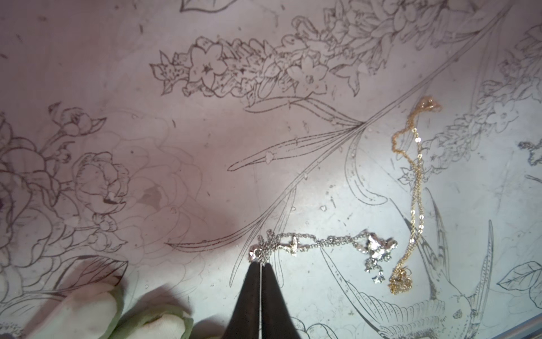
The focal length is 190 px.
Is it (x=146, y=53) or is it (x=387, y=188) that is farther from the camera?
(x=387, y=188)

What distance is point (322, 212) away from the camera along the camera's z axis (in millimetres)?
121

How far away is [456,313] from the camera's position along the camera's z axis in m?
0.153

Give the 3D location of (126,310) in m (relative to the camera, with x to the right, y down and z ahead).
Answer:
(-0.085, 0.085, 0.119)

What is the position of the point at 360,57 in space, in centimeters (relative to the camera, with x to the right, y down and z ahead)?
(5.5, -5.7, 10.5)

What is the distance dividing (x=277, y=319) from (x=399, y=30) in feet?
0.471

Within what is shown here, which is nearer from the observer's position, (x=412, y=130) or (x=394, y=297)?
(x=412, y=130)

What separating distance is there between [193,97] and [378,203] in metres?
0.129

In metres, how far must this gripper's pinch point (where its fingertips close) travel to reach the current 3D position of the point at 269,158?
0.057

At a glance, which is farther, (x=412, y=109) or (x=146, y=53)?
(x=412, y=109)

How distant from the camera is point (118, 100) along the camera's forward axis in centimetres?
9.6

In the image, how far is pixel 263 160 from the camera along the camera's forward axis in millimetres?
110

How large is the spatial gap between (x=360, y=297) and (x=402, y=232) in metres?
0.054

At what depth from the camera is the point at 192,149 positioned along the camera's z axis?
0.104 meters

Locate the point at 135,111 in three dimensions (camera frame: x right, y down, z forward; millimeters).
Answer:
(-65, -26, 98)

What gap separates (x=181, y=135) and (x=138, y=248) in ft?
0.224

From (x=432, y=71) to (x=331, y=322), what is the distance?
6.68 inches

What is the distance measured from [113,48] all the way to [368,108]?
5.38 inches

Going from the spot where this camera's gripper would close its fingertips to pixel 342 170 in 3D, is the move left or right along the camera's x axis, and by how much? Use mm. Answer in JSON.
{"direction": "right", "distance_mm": 49}

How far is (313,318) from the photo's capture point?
5.42 inches

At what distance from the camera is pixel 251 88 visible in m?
0.102

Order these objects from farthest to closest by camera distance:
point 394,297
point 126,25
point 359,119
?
1. point 394,297
2. point 359,119
3. point 126,25

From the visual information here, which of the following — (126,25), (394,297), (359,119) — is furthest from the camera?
(394,297)

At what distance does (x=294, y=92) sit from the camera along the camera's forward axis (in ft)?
0.344

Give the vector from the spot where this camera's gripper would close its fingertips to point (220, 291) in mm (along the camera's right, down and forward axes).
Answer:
(-27, 26, 29)

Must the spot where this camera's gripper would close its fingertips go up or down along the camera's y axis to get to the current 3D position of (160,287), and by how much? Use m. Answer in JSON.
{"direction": "down", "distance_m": 0.021}

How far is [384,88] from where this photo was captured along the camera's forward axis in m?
0.110
